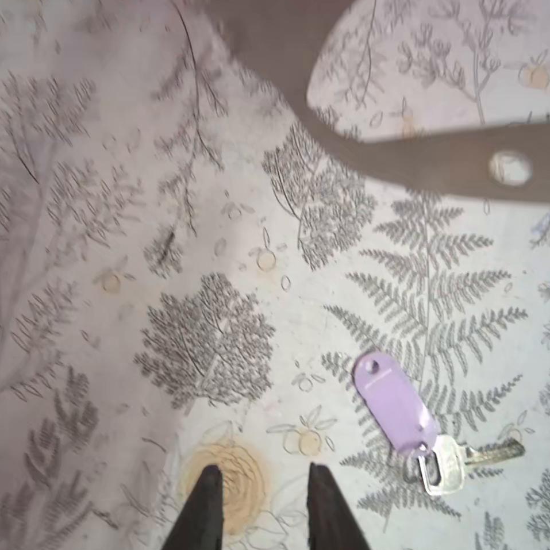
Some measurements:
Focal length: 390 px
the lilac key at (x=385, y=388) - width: 2.3 centimeters
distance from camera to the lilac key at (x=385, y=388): 18.0 centimeters
